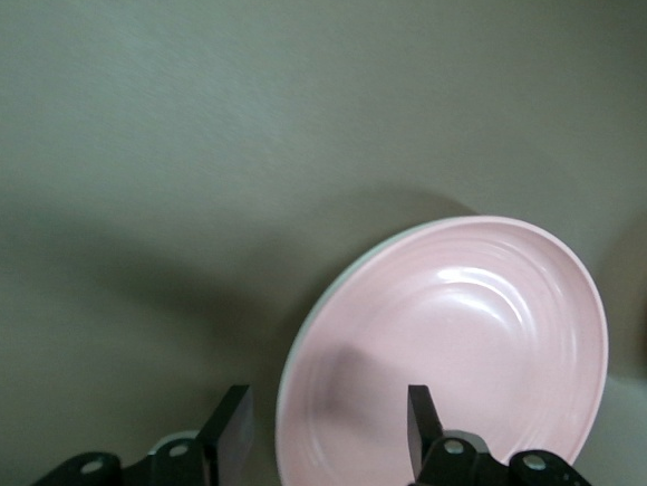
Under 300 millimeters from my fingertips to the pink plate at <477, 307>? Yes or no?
Yes.
